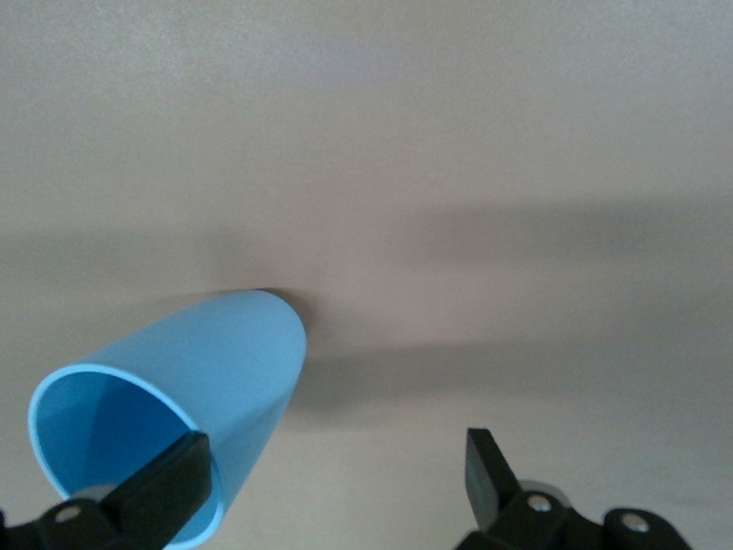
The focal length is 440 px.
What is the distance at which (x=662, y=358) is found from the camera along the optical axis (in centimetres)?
24.6

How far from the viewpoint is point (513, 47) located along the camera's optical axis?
0.197 m

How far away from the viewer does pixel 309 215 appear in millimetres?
225

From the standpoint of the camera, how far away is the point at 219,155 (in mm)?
216

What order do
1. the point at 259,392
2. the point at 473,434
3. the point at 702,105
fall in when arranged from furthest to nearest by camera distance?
the point at 702,105 → the point at 259,392 → the point at 473,434

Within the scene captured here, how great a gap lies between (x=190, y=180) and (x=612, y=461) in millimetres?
293

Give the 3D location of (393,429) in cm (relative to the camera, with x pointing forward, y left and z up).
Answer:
(26.7, -1.5, -9.2)

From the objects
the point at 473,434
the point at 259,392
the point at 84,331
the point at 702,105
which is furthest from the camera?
the point at 84,331

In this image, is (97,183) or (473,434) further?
(97,183)

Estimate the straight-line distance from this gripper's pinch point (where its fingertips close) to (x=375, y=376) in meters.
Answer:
0.092

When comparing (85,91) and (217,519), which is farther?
(85,91)

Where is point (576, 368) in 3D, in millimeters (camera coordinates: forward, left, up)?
(250, -117, -52)

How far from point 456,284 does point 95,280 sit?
0.196 meters

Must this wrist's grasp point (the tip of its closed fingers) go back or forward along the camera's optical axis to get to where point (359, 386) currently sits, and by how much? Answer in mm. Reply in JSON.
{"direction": "forward", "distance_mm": 94}

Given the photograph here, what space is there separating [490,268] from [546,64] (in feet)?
0.324

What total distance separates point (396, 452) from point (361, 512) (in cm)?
5.5

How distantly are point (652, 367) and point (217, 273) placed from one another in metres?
0.247

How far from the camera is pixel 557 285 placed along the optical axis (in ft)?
0.766

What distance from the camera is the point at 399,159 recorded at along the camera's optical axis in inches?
8.45

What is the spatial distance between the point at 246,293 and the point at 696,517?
315 mm

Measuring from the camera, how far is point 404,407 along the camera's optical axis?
0.262 m

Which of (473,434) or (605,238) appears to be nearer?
(473,434)

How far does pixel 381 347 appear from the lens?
0.249 meters

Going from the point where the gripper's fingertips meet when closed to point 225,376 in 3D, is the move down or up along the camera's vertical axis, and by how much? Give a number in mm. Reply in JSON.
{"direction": "up", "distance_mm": 23}

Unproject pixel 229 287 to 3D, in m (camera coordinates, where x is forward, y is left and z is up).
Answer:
(0.239, 0.075, -0.006)

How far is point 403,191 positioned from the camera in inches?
8.65

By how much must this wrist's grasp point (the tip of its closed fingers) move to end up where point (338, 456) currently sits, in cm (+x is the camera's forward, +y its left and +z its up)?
(11.2, 0.8, -5.2)
